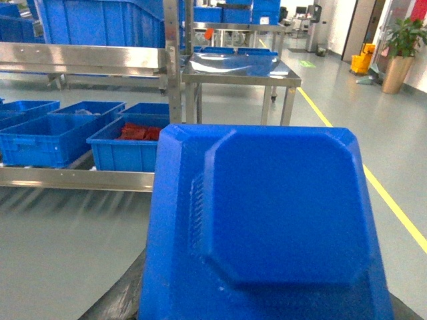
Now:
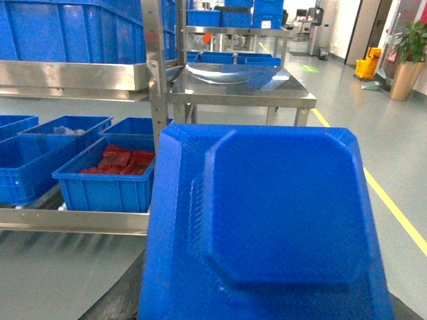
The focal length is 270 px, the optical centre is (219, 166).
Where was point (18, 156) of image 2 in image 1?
[48, 131]
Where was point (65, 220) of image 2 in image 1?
[94, 179]
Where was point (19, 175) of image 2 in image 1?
[58, 142]
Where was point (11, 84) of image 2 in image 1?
[62, 63]
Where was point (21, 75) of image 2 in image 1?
[71, 55]
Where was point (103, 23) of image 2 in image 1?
[134, 16]
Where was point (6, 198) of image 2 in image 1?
[46, 161]
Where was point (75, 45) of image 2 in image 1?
[113, 33]
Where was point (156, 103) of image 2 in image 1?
[173, 81]
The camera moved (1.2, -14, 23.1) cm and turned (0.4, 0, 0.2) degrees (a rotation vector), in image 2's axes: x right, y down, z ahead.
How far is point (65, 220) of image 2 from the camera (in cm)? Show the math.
Same point in image 1: (94, 179)
Lens distortion: small
Corrected for the turn = (94, 179) rotated by (-0.4, 0, -0.2) degrees = (94, 181)
Disparity in y = 181 - 220 = -39 px
Pixels from centre = 181 - 166 = 15 px
Depth = (focal length * move down - pixels from centre * move ahead) / disparity = (270 * (-14) - 15 * 23.1) / (-39) = (-3780 - 346.5) / (-39) = -4126.5 / (-39) = 105.8 cm
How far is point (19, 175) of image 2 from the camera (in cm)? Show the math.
Same point in image 1: (58, 142)
Lens distortion: small
Corrected for the turn = (58, 142) rotated by (-0.4, 0, -0.2) degrees = (58, 144)
Disparity in x = 58 - 19 = 39 px
Pixels from centre = 58 - 219 = -161 px
Depth = (focal length * move right - pixels from centre * move ahead) / disparity = (270 * 1.2 - (-161) * 23.1) / 39 = (324 - (-3719.1)) / 39 = 4043.1 / 39 = 103.7 cm
